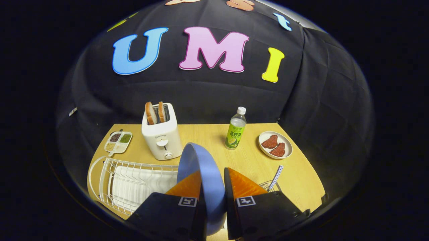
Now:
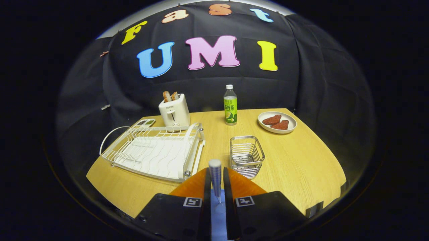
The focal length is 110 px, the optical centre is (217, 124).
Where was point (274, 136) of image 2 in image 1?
[274, 162]
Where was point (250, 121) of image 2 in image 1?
[249, 143]
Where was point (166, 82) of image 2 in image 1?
[145, 82]
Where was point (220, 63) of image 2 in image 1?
[221, 65]
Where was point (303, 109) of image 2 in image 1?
[288, 122]
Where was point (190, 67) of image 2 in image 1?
[182, 65]
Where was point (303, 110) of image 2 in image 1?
[288, 123]
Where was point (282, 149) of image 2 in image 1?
[282, 177]
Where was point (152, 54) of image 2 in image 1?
[133, 42]
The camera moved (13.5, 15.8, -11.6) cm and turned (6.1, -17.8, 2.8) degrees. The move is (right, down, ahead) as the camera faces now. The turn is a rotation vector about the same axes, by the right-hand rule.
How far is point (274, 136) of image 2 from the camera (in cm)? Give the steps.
Match in image 1: (274, 162)
Lens distortion: too large to triangulate
Depth ≈ 39.4 cm
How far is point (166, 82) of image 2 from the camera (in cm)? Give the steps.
Match in image 1: (145, 82)
Lens distortion: too large to triangulate
Depth ≈ 63.1 cm
